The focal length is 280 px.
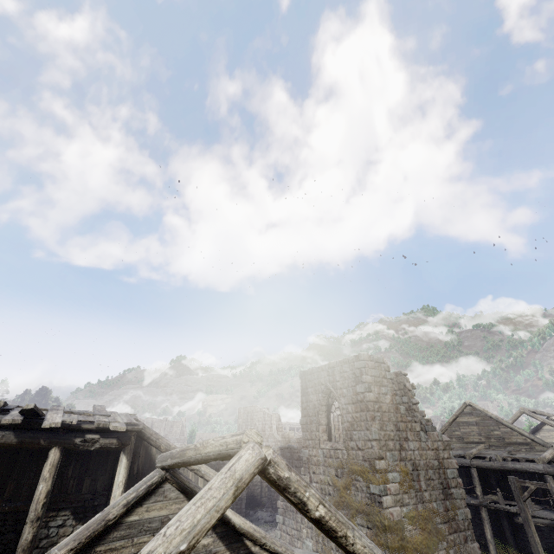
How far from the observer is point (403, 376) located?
1870cm

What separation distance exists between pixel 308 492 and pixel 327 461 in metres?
12.3

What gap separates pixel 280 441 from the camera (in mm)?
39844

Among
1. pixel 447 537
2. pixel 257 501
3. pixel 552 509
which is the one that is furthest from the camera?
pixel 257 501

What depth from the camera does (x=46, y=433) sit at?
31.3 ft

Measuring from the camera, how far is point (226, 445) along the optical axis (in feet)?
16.8

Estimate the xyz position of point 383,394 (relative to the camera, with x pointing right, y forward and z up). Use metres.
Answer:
(5.62, 14.56, -6.17)

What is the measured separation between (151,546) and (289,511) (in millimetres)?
19939

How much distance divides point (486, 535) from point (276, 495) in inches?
761

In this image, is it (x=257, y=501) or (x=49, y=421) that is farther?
(x=257, y=501)

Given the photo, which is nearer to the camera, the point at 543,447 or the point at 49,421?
the point at 49,421

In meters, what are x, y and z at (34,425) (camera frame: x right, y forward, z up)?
(-8.19, 9.34, -5.01)

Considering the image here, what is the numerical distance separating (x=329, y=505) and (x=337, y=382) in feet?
37.8

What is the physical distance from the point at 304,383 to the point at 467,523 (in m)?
10.4

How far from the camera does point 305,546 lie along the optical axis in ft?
48.8

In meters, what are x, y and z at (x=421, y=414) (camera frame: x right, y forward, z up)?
(8.98, 17.16, -8.50)

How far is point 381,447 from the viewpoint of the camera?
13031 millimetres

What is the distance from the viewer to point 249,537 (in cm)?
815

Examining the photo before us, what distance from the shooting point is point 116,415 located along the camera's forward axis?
11906 mm

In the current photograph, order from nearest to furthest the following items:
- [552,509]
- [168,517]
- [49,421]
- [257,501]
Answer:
1. [168,517]
2. [49,421]
3. [552,509]
4. [257,501]

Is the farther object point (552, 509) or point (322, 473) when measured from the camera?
point (552, 509)

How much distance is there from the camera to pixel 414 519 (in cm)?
1221

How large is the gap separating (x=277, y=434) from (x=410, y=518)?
32817 mm
